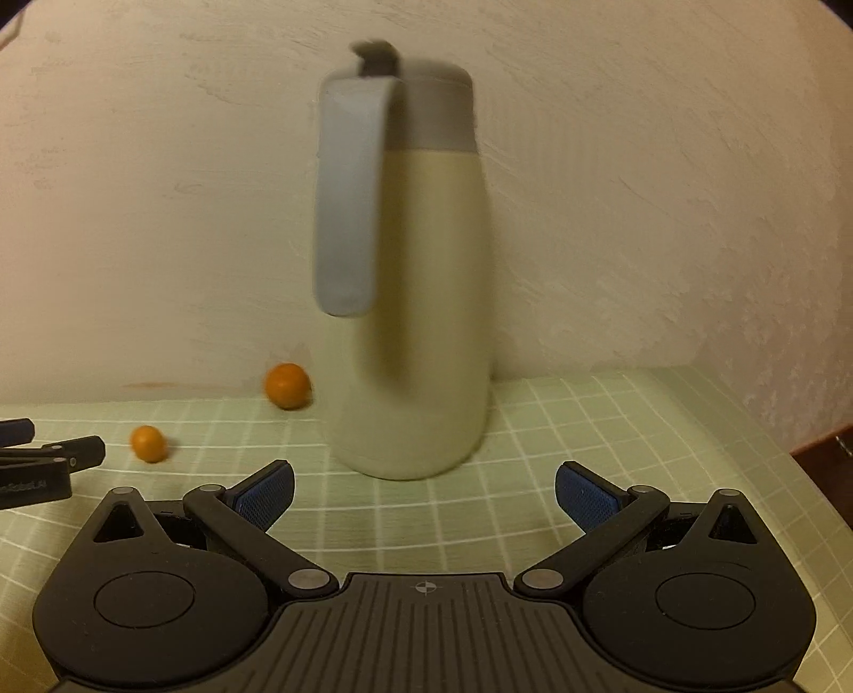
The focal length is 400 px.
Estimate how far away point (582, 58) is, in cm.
25.9
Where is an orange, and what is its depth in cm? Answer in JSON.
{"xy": [286, 386], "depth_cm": 34.4}
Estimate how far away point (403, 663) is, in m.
0.041
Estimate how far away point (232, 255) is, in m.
0.328
